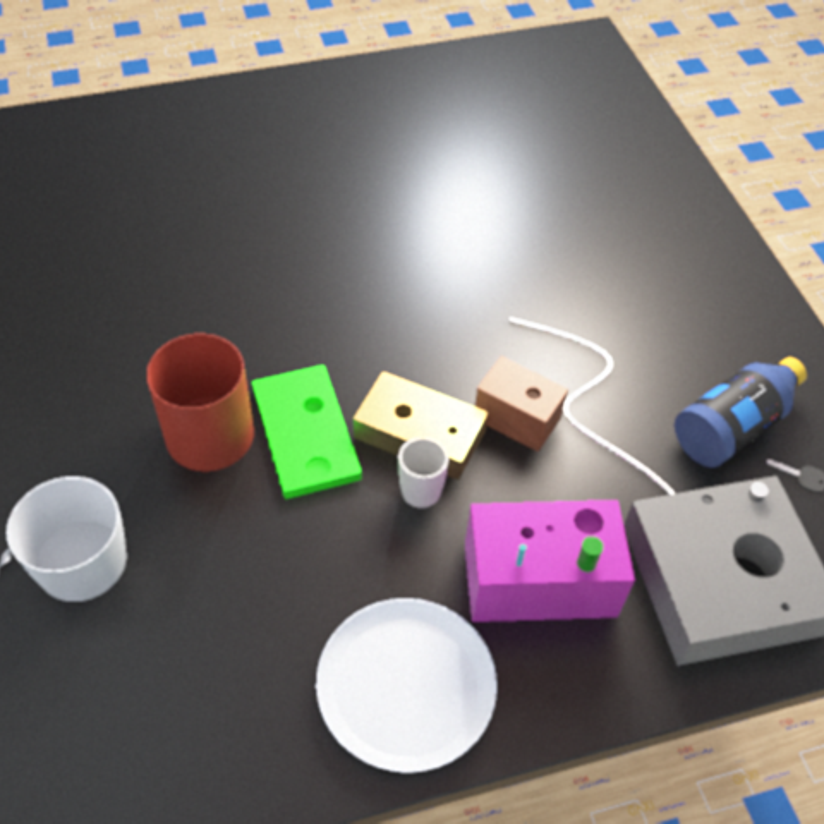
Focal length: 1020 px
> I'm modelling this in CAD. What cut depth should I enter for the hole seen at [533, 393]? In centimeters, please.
about 0.8 centimeters
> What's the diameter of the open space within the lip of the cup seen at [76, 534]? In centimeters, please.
about 9.5 centimeters
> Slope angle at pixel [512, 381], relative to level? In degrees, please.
about 0°
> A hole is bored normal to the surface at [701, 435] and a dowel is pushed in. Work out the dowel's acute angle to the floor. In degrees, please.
about 0°
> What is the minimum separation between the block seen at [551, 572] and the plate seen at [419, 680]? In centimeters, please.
about 1.1 centimeters
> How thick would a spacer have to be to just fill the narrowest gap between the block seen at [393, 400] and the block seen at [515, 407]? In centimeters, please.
about 0.8 centimeters
